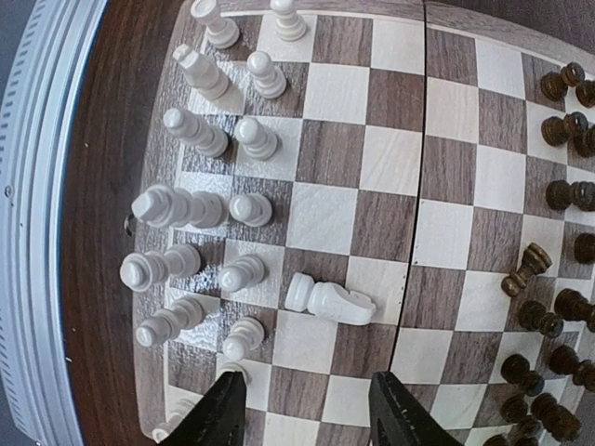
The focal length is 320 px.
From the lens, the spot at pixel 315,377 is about 0.145 m away.
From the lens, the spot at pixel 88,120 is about 0.188 m away.
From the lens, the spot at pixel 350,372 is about 0.142 m away.
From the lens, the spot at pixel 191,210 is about 0.122 m away.
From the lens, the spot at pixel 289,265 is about 0.146 m away.
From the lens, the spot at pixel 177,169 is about 0.153 m away.
